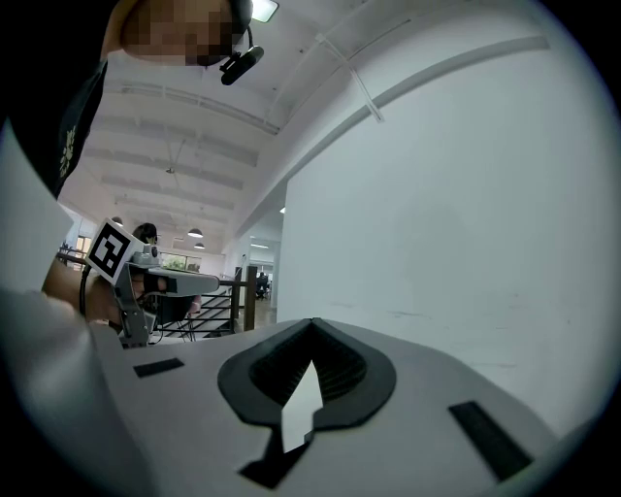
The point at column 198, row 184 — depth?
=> Around 360.5 cm.
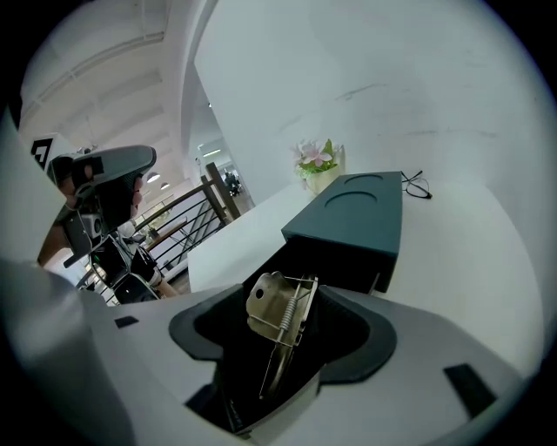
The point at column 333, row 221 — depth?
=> Around 16.6 cm.
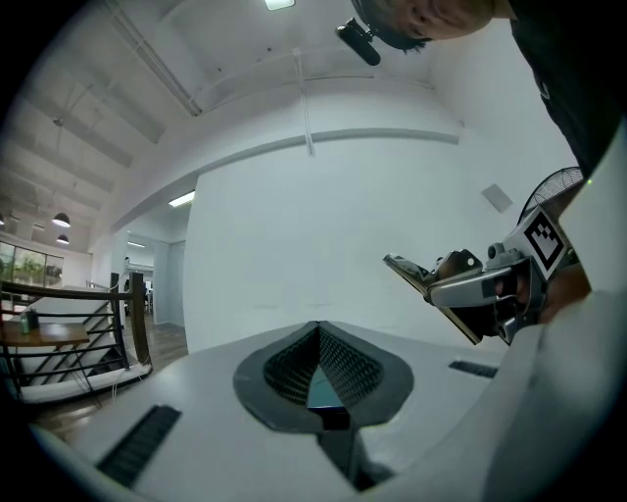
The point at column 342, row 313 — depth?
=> Around 70.8 cm.
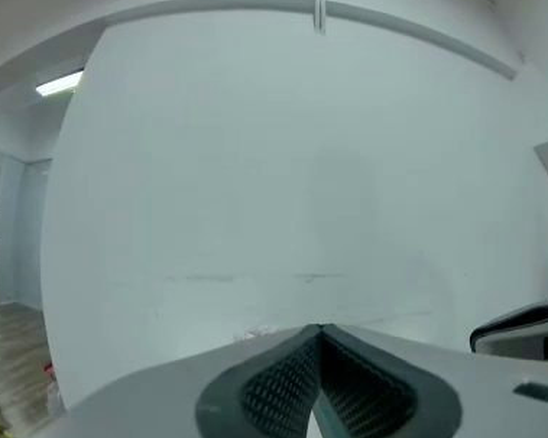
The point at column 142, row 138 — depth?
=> Around 68.3 cm.
